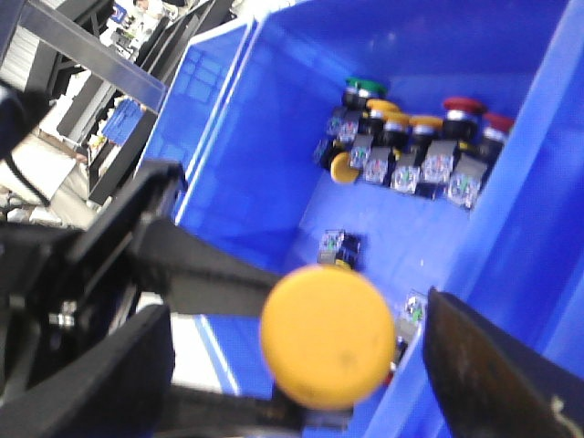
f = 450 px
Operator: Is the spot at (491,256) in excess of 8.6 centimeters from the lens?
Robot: yes
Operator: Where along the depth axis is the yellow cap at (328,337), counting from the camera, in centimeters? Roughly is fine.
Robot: about 13 centimeters
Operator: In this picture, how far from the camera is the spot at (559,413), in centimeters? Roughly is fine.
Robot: about 6 centimeters
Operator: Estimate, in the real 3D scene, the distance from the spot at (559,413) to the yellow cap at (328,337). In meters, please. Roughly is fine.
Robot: about 0.07 meters
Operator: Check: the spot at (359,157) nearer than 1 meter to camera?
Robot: yes
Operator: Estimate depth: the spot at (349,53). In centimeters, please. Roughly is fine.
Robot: about 55 centimeters
